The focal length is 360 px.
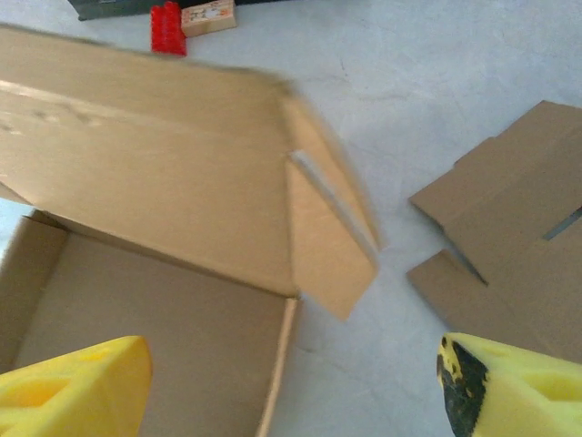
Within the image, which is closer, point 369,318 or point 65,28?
point 369,318

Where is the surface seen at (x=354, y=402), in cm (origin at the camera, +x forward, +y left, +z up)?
(23.4, -4.4, -12.1)

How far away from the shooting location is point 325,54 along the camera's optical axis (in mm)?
347

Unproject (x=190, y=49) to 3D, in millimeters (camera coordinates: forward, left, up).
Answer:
(386, 105, 185)

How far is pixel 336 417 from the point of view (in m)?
0.233

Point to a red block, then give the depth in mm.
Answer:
[165, 27], 373 mm

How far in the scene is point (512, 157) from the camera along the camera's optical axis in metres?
0.256

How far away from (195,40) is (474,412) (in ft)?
1.373

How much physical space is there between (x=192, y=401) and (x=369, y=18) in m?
0.372

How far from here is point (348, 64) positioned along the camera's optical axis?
13.24 inches

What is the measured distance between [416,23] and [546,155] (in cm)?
17.9

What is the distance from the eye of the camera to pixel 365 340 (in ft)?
0.810

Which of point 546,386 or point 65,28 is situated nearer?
point 546,386

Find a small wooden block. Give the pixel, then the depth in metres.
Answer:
(207, 15), 0.380 metres

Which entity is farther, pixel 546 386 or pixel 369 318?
pixel 369 318

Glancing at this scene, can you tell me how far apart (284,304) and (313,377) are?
5.3 centimetres

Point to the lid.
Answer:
[155,155]

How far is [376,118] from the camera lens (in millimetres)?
309

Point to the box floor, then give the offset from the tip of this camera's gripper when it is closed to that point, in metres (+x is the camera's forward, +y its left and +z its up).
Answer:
[155,319], offset (0.176, 0.100, -0.040)

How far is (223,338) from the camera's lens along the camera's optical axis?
25.7 cm

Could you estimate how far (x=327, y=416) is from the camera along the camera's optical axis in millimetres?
234
